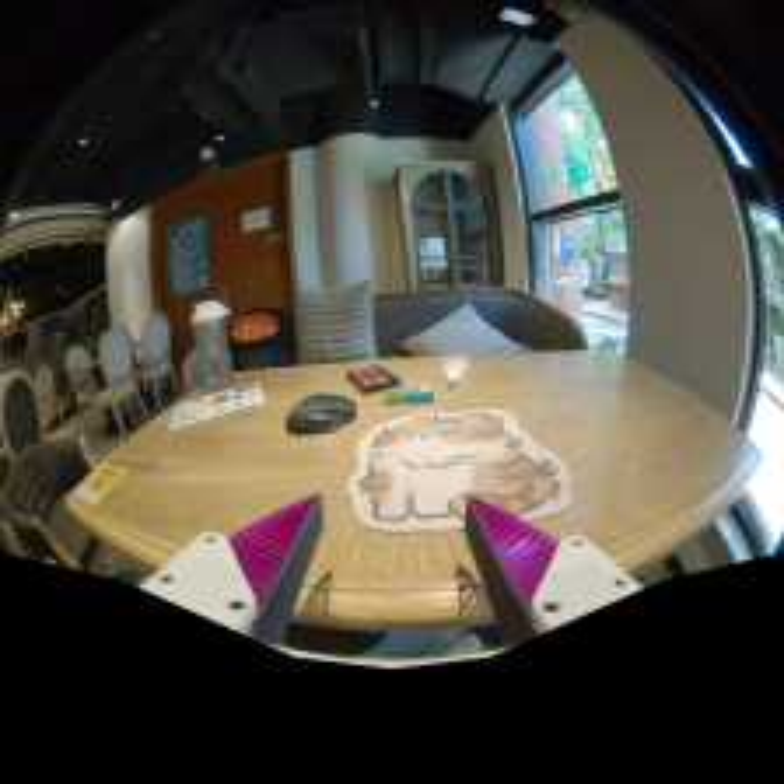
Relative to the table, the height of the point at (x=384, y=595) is 0.0 cm.
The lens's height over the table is 21.5 cm.
